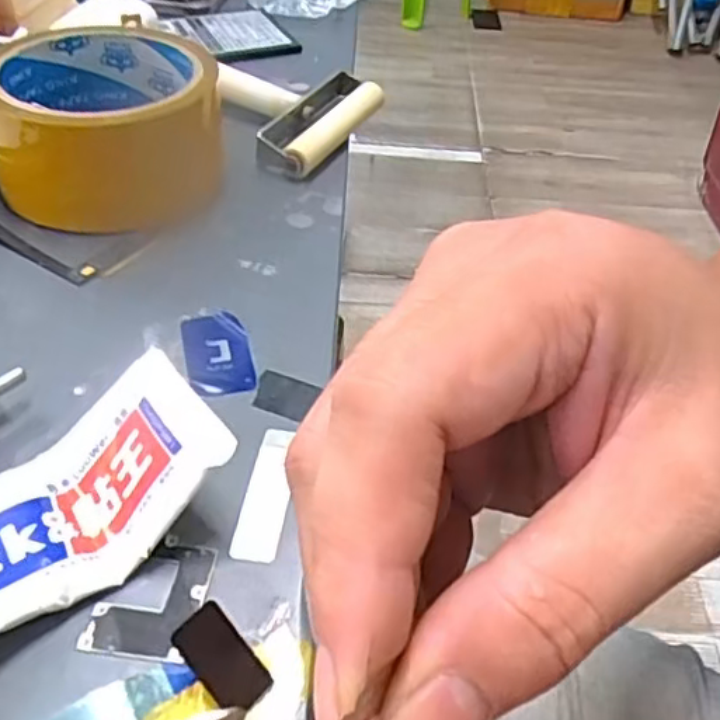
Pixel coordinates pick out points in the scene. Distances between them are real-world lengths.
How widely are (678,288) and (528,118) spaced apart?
1.945 m

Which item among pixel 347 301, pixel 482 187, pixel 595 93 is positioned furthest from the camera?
pixel 595 93

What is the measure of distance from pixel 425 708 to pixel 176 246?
22.7 cm

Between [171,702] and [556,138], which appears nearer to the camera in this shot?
[171,702]

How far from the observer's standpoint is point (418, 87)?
2.020 m

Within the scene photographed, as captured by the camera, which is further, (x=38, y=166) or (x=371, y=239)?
(x=371, y=239)

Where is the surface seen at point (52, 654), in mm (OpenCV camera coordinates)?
(-73, 70, 202)

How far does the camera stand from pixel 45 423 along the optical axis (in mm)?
252

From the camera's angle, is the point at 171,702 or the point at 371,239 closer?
the point at 171,702

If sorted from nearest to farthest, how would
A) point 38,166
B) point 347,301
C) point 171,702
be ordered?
point 171,702 → point 38,166 → point 347,301

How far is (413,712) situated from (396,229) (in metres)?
1.440

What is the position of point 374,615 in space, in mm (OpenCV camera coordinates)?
(2, 38, 126)

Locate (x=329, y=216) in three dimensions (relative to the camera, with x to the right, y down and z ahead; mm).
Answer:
(-13, -62, 337)

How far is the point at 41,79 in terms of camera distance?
346mm

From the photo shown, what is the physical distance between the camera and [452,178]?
1.722 m

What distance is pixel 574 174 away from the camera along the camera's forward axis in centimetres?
177.2

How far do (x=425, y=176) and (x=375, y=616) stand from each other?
5.423ft

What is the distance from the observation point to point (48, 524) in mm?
216

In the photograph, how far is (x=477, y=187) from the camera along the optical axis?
1.707m

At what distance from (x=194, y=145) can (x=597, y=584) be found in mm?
253

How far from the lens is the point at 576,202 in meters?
1.720

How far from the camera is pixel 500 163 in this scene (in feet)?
5.907
